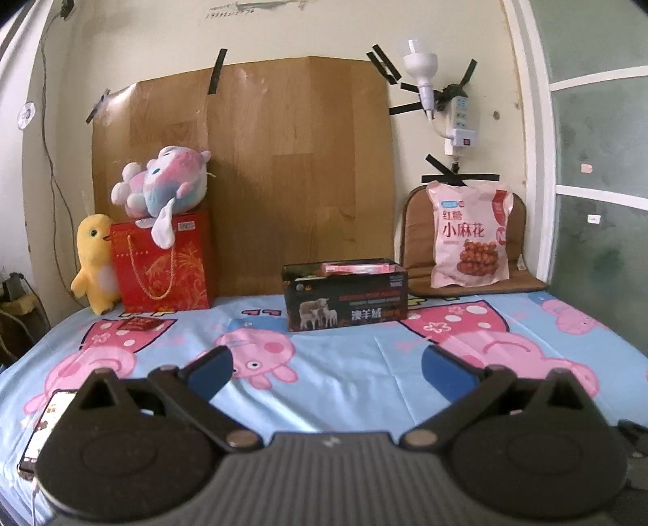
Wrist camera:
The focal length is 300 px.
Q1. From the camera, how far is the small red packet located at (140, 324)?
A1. Roughly 47.0 centimetres.

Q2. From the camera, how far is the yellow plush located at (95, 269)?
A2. Roughly 50.1 centimetres.

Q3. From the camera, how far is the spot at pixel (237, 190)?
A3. Roughly 61.6 centimetres.

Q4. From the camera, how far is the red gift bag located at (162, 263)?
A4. Roughly 52.7 centimetres.

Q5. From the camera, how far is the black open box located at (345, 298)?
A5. Roughly 46.5 centimetres.

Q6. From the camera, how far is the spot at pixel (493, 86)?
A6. Roughly 59.5 centimetres.

